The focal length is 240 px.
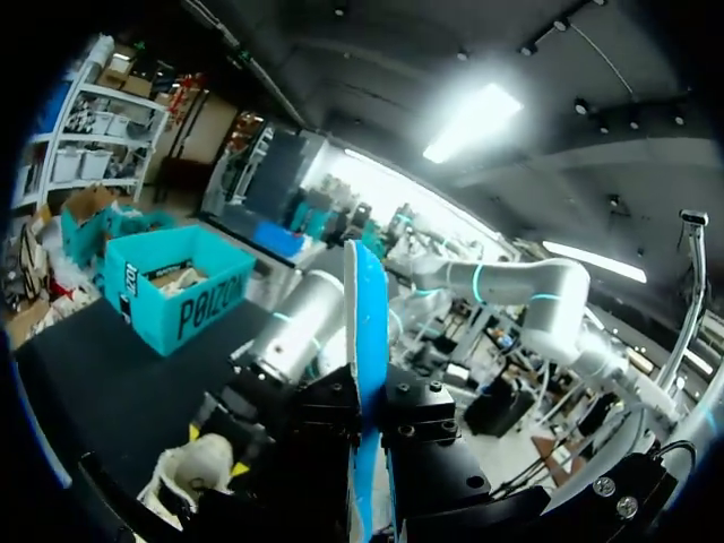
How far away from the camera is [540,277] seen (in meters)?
0.36

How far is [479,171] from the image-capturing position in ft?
10.19

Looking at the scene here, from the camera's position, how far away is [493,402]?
1669mm

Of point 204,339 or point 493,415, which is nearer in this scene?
point 204,339

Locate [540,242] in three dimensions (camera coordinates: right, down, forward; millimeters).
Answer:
(3556, -720, 3971)

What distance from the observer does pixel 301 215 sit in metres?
2.08

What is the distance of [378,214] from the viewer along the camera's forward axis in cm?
460.4

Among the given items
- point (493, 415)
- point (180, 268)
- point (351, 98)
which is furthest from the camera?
point (351, 98)

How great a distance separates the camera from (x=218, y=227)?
1.42m

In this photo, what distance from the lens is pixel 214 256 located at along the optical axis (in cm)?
69.8

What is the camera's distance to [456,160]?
11.076 ft

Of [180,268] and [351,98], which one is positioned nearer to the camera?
[180,268]

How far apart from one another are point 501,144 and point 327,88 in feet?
9.53

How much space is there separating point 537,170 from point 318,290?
3180mm

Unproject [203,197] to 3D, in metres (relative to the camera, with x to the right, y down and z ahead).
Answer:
(-3.002, -1.463, 3.435)

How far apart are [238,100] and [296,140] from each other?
9.615 feet

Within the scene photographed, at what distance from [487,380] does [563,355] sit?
1.98 metres

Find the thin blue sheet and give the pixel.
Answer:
[364,373]
